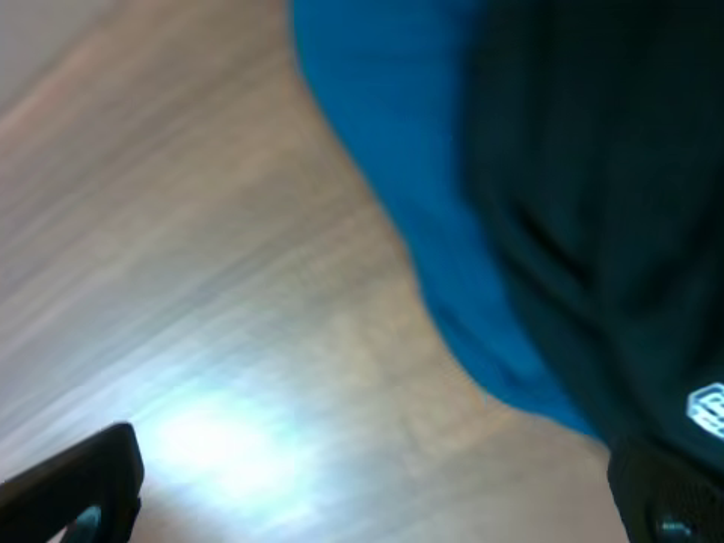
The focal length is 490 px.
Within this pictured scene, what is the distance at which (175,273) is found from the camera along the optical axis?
1.088 ft

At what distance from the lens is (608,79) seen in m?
0.185

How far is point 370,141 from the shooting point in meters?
0.270

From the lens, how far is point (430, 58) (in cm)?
25.8

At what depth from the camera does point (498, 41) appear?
220 millimetres

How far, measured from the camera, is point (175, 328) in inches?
12.92

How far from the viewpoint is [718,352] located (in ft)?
0.569

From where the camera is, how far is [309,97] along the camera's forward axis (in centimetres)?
30.7

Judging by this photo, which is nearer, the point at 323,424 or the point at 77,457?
the point at 77,457

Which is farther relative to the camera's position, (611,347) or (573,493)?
(573,493)

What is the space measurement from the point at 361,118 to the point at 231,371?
6.81 inches

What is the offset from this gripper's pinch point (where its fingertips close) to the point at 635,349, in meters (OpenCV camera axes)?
(0.103, -0.004, 0.091)

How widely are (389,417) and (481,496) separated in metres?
0.063

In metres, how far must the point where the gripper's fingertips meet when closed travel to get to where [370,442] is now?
0.191

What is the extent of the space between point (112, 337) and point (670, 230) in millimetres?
340

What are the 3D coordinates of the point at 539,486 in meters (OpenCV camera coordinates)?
(0.090, 0.109, 0.242)

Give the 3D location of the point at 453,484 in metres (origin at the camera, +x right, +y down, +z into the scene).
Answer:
(0.049, 0.114, 0.258)

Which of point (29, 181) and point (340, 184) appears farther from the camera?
point (29, 181)

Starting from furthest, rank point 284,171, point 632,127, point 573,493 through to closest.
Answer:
point 284,171 → point 573,493 → point 632,127

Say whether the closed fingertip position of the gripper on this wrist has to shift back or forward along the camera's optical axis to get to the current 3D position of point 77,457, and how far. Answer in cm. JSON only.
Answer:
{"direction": "back", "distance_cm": 1.8}

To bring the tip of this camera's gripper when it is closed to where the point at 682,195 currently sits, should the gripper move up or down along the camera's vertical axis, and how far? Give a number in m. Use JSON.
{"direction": "up", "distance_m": 0.063}

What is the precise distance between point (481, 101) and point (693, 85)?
8.4 cm

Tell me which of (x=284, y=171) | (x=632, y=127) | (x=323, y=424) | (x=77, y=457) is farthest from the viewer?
(x=284, y=171)

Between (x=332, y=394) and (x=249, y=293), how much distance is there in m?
0.082

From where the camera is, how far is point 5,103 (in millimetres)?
401

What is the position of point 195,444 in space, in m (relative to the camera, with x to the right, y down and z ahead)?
(-0.106, 0.110, 0.316)

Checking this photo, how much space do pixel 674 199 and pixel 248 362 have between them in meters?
0.243
